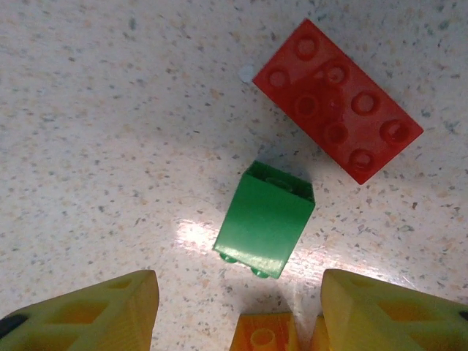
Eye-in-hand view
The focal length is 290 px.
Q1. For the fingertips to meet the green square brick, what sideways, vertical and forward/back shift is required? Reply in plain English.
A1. It's 0.014m right, 0.010m up and 0.032m forward.

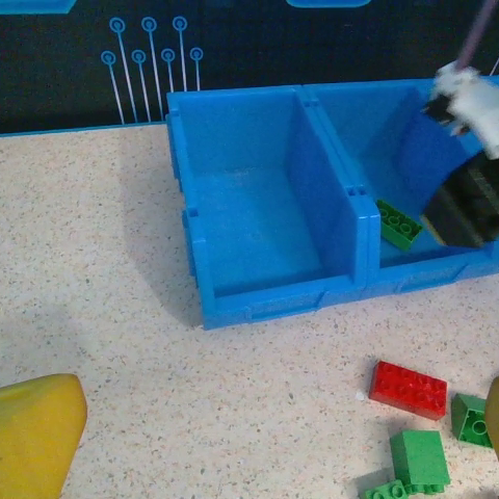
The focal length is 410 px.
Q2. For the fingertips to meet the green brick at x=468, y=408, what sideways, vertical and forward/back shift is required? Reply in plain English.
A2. It's 0.160m right, 0.206m down and 0.181m forward.

